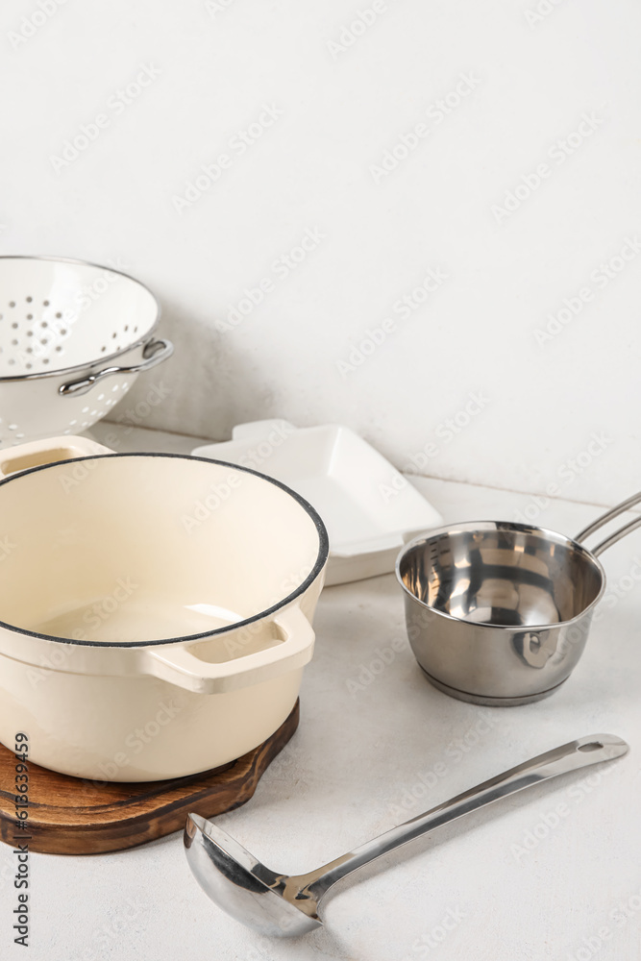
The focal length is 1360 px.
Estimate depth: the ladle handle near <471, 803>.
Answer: ~74.3 centimetres
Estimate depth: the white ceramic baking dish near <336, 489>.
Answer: ~105.4 centimetres
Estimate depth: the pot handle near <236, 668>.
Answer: ~65.6 centimetres
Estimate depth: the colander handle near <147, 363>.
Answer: ~98.4 centimetres
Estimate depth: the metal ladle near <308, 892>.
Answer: ~69.5 centimetres
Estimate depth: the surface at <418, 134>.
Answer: ~99.1 centimetres
